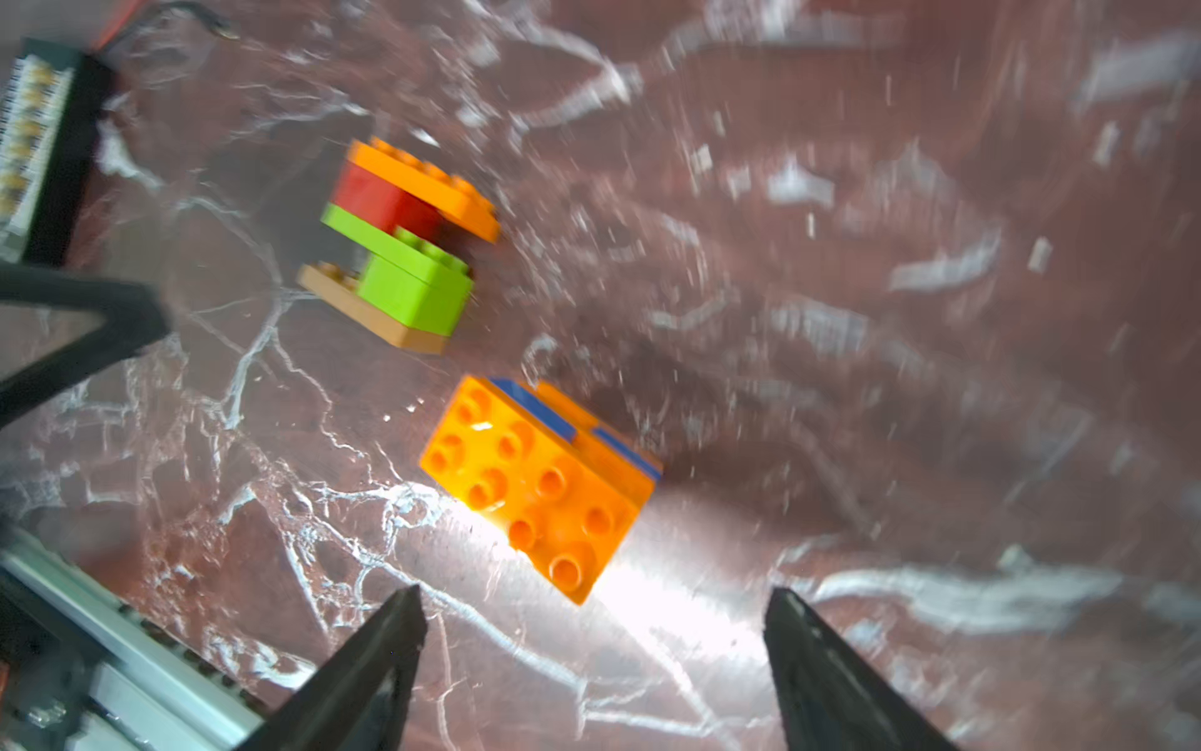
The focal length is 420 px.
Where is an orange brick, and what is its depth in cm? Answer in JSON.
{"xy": [523, 478], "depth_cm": 12.2}
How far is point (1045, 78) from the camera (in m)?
0.152
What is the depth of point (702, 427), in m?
0.177
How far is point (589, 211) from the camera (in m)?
0.195
